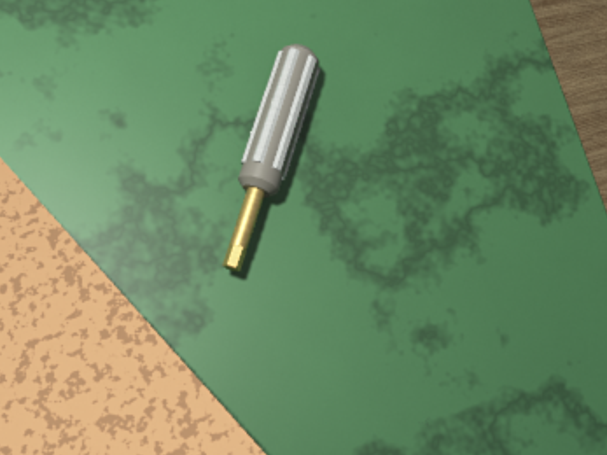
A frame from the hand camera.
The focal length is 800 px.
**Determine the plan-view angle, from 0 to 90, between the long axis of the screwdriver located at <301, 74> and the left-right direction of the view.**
73°

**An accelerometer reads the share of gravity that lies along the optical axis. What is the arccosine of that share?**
18°

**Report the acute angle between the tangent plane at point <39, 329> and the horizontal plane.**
27°

